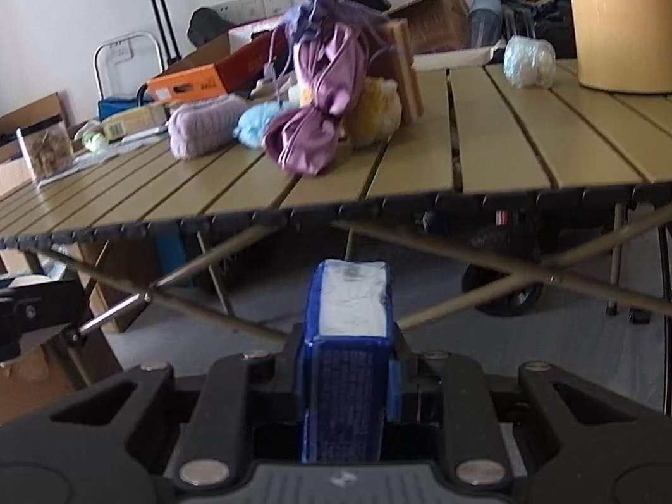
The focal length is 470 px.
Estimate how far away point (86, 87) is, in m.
1.512
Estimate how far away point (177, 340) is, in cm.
105.8
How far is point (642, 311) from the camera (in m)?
0.773
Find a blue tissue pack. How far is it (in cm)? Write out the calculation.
Location: (348, 375)
Edges: (301, 360), (390, 364)
Span in pixels = sqrt((390 - 301)**2 + (364 - 360)**2) = 89 px
Physical span ~ 2.0 cm
Depth = focal length * physical span / span in pixels = 470 * 2.0 / 89 = 10.6 cm
